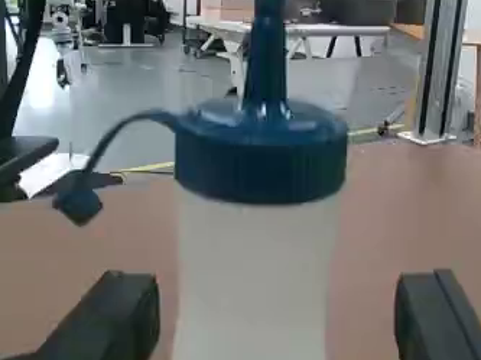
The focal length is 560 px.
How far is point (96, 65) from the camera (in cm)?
514.6
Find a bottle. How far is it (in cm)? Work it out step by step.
Location: (250, 330)
Endpoints: (179, 212), (336, 220)
Apparent size = √((336 - 179)² + (220 - 212)²) = 157 px
True size ≈ 4.8 cm
Distance = focal length × true size / apparent size = 560 × 4.8 / 157 = 17.1 cm
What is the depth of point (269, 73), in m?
0.167
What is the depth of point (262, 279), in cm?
16.2
